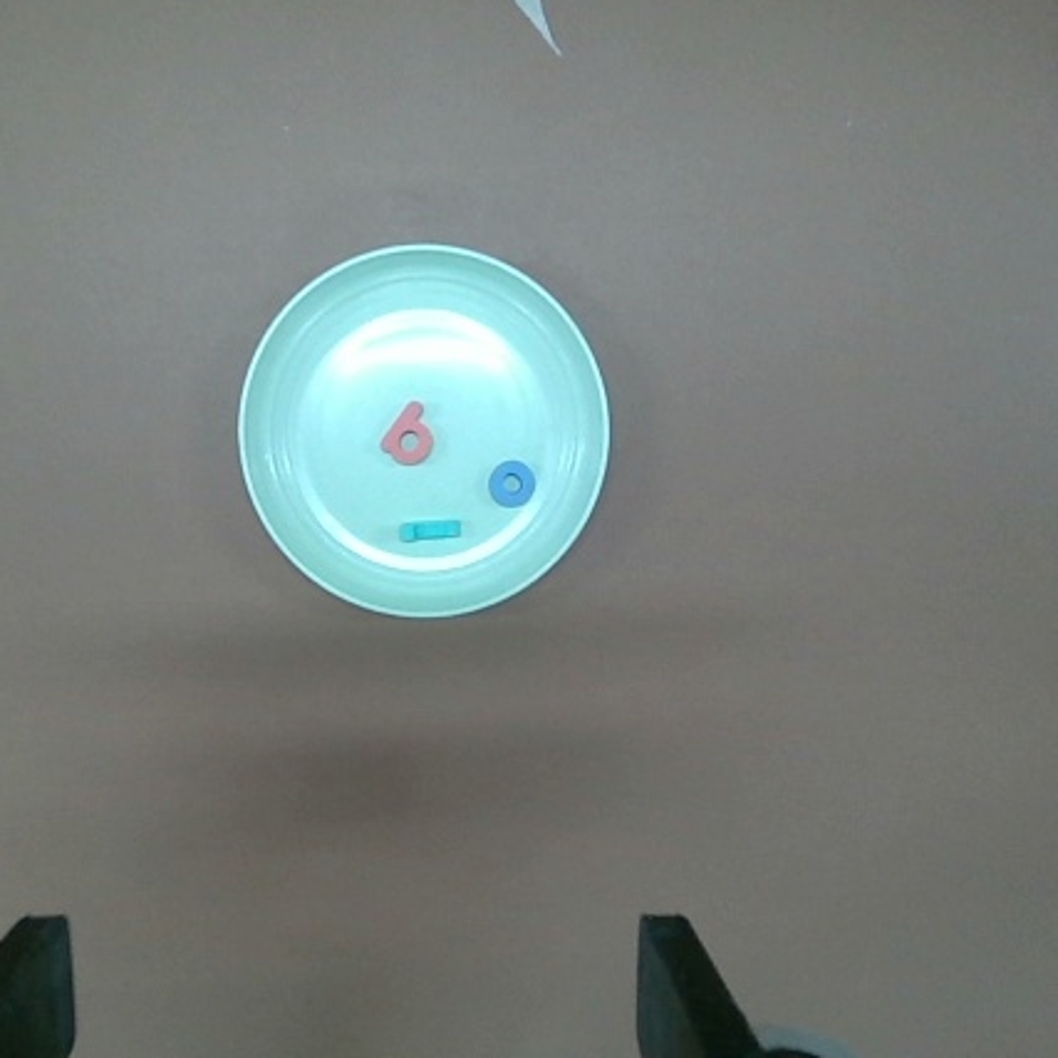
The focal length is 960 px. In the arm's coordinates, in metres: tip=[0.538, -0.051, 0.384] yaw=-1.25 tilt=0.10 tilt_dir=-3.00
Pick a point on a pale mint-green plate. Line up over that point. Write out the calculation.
Pale mint-green plate: pixel (437, 519)
Spot straight below the gripper: (413, 556)
Offset right in the picture ≈ 0.014 m
Offset up in the picture ≈ 0.020 m
Picture right, in the arm's axes = (cos(yaw), sin(yaw)) = (cos(-1.25), sin(-1.25)) = (0.315, -0.949)
Picture up, in the arm's axes = (-sin(yaw), cos(yaw)) = (0.949, 0.315)
Move = offset right × picture right + offset up × picture up = 0.014 × (0.315, -0.949) + 0.020 × (0.949, 0.315) = (0.023, -0.007) m
New position = tip + move = (0.538, -0.051) + (0.023, -0.007) = (0.561, -0.058) m
Distance to move = √(0.023² + (-0.007)²) = 0.024 m
Lined up before moving (within 0.02 m)? 0.024 ≥ 0.02, so no
